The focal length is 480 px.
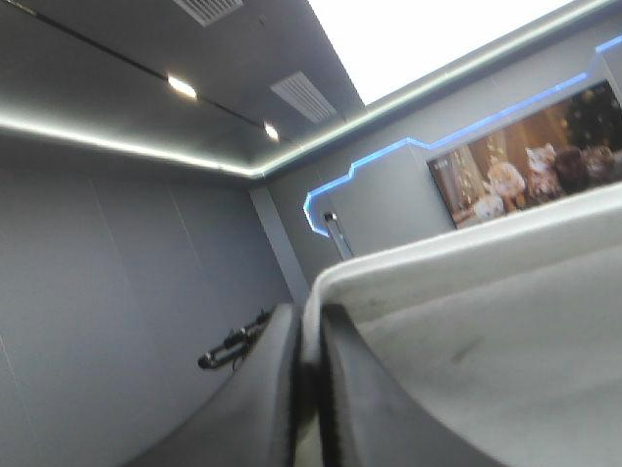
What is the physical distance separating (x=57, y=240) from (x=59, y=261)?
0.110 m

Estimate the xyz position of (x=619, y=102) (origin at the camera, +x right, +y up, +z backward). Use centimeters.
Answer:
(269.1, 114.8, -424.7)

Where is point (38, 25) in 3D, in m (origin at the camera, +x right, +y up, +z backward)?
(-0.980, 0.749, -1.726)

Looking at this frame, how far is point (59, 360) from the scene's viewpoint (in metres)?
2.112

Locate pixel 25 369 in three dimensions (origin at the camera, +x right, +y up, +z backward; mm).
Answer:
(-1124, -535, -1955)

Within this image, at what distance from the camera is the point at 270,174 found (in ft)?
15.971

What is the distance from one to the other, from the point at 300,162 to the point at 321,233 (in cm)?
75.4

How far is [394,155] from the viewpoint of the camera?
15.387 feet

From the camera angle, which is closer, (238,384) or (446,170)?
(238,384)

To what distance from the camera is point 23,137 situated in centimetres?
225.3

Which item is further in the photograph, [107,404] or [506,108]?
[506,108]

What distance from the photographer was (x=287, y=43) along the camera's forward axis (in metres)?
2.560

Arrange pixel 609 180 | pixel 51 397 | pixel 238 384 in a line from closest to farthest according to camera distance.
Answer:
1. pixel 238 384
2. pixel 51 397
3. pixel 609 180

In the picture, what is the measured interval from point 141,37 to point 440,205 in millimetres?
3315

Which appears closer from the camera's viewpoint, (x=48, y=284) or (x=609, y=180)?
(x=48, y=284)

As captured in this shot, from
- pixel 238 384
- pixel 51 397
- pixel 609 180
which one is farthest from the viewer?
pixel 609 180

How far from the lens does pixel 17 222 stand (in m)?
2.186

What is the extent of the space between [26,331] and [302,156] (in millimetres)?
3200

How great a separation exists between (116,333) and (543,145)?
3.867m

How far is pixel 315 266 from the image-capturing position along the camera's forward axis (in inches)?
194.12

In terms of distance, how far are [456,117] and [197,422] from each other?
480.4cm

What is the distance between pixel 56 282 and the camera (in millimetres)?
2258

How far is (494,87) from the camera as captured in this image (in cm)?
443.3
